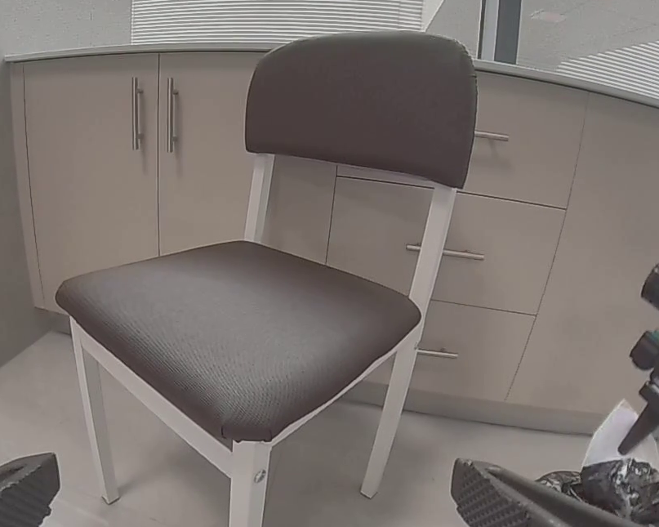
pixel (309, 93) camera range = 63.9 centimeters
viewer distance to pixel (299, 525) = 69.4 centimeters
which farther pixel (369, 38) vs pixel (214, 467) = pixel (214, 467)
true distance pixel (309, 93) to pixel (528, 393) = 79.6 centimeters
